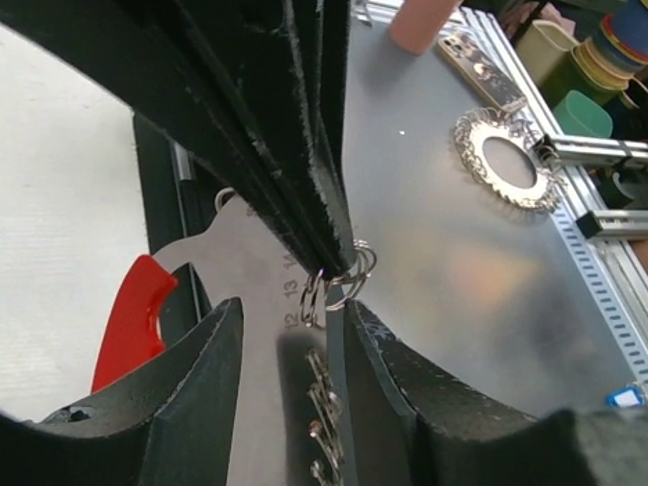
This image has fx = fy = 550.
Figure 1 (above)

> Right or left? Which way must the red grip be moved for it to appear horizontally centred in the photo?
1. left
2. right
2
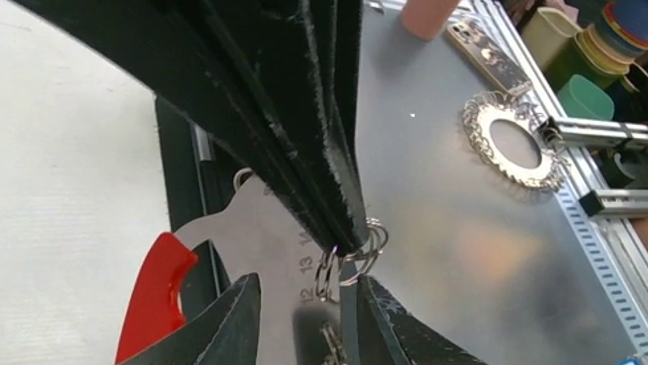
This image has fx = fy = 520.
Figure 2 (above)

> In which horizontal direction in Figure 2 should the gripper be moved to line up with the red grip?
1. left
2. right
1
